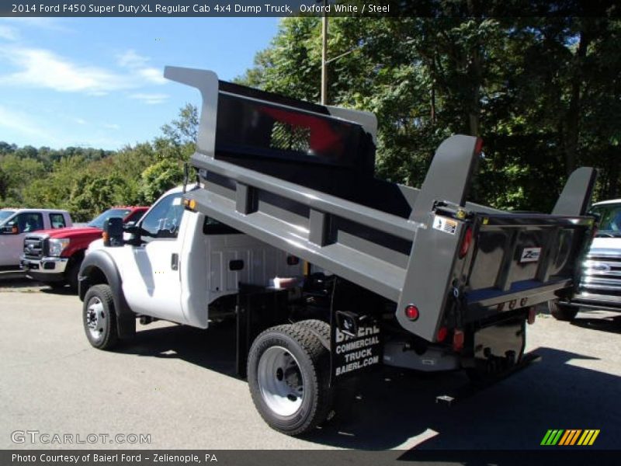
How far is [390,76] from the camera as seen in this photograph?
1403cm

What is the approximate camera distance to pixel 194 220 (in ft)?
16.4

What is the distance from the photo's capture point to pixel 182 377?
568 cm

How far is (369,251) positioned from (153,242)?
9.32 feet

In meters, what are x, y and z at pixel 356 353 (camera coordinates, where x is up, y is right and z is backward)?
(-0.92, 0.35, -4.02)

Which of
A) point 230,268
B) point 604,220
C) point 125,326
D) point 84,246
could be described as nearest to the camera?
point 230,268

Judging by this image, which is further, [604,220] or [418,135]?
[418,135]

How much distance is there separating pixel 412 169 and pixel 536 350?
809 cm

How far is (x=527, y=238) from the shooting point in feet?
13.1

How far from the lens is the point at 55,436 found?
4.21 metres

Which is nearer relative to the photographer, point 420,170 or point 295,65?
point 420,170

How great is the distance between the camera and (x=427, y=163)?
14.4 meters

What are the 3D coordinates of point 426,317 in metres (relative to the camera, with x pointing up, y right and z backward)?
(-0.52, 0.72, -3.24)

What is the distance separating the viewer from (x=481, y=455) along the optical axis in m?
3.95

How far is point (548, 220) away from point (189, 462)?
3.26 m

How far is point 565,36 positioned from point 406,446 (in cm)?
1219

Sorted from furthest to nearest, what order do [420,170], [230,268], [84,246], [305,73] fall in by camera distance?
[305,73] > [420,170] > [84,246] > [230,268]

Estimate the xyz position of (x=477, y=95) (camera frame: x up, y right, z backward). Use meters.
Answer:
(3.74, 4.55, -14.27)

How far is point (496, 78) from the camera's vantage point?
1505cm

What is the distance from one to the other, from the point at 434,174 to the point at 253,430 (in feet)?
8.42

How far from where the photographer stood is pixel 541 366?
6191 mm

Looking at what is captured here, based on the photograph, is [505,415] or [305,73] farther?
[305,73]

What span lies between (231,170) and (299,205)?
746 millimetres
